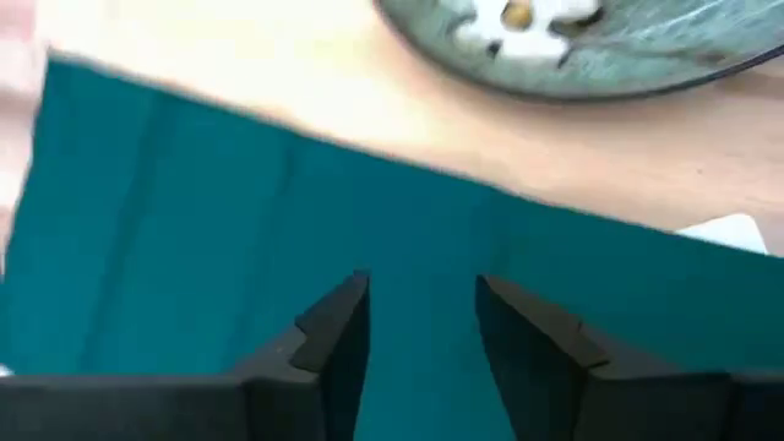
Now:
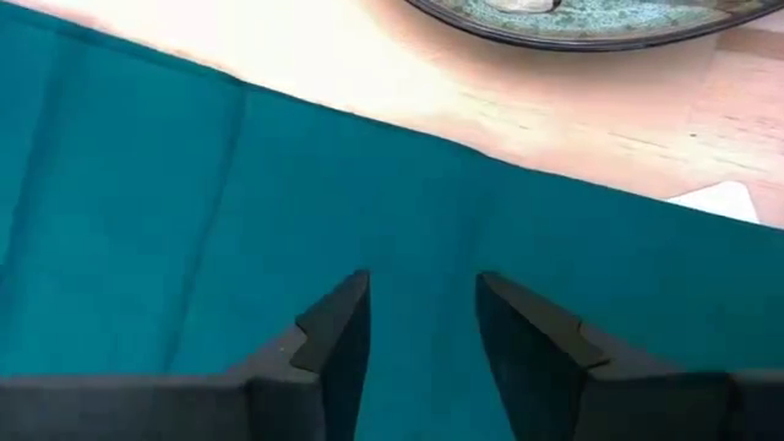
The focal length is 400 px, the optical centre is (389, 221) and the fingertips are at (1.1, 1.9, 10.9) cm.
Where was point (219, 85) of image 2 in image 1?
[278, 135]
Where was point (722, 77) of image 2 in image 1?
[729, 119]
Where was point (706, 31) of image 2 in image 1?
[702, 80]
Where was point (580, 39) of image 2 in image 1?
[585, 93]
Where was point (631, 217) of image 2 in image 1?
[642, 247]
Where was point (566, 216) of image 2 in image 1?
[580, 246]
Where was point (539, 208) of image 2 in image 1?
[555, 240]
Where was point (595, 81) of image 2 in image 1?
[607, 124]
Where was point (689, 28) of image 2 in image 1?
[684, 80]
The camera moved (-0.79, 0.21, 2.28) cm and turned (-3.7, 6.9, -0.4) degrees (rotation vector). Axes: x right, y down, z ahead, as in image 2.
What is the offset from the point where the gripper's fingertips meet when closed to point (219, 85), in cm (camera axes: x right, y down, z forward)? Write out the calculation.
Match in image 1: (278, 135)
Lens distortion: small, but the point shifts too little to triangulate reliably
Depth ≈ 19.2 cm
Right of the camera = (x - centre x) · depth / focal length = (219 - 389) · 19.2 / 400 = -8.2 cm
Down from the camera = (y - centre y) · depth / focal length = (85 - 221) · 19.2 / 400 = -6.5 cm
Offset = (right, down, depth) - fingertips = (-8.2, -6.5, 19.2) - (1.1, 1.9, 10.9) = (-9.3, -8.4, 8.3) cm
Would closing now pinch that exact spot? no
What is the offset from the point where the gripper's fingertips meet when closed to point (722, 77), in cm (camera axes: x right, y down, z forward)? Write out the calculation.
Match in image 1: (729, 119)
Lens distortion: small
Without the rotation = (729, 119) rotated by (3.7, -6.9, 0.4) degrees = (659, 103)
Disparity in x = 659 - 722 = -63 px
Pixels from centre = 659 - 389 = 270 px
Depth = (focal length · move right - pixels from centre · move ahead) / disparity = (400 · (-0.79) - 270 · 2.28) / (-63) = (-316 - 615.6) / (-63) = -931.6 / (-63) = 14.8 cm
Right of the camera ≈ 12.5 cm
Down from the camera ≈ -5.4 cm
Offset = (right, down, depth) - fingertips = (12.5, -5.4, 14.8) - (1.1, 1.9, 10.9) = (11.4, -7.3, 3.9) cm
Would closing now pinch that exact spot? no
